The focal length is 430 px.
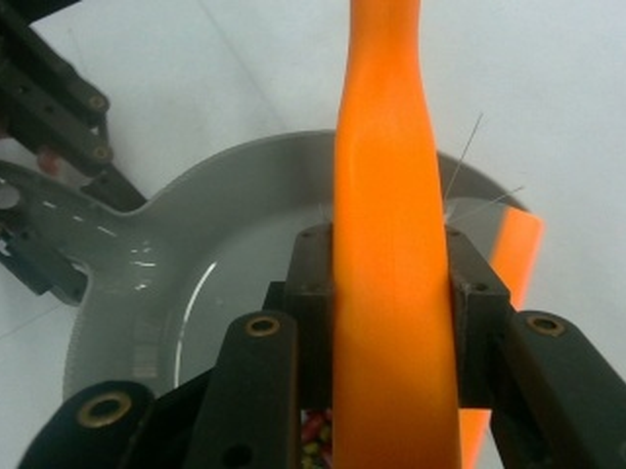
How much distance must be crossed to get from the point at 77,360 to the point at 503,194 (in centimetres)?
17.8

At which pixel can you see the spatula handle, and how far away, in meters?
(388, 243), 0.085 meters

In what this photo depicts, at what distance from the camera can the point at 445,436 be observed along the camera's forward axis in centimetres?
7.3

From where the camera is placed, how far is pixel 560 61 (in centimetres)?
21.1

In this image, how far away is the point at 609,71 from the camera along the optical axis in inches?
7.94

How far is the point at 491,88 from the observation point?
0.213m

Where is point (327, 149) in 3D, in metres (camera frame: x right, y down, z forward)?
(0.007, -0.037, 0.185)

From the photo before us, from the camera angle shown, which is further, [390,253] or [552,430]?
[390,253]

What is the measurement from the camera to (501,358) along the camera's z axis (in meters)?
0.073

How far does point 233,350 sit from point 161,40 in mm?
284

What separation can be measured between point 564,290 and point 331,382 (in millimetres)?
127

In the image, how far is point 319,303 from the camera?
7.8 cm

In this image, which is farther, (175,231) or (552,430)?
(175,231)

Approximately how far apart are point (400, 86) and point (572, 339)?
6.4cm

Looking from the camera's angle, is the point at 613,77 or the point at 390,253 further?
the point at 613,77

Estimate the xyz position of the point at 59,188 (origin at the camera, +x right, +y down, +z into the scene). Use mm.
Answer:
(-101, -18, 175)

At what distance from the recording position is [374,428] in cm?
7.4

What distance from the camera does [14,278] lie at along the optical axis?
230 millimetres
